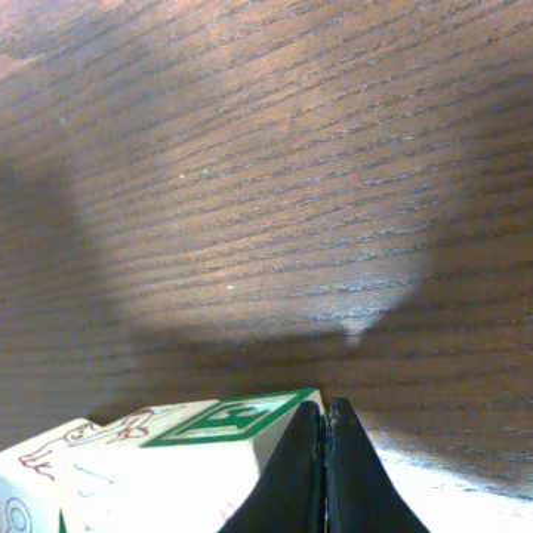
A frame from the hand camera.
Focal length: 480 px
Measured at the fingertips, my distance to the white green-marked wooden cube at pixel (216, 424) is 2.1 cm.
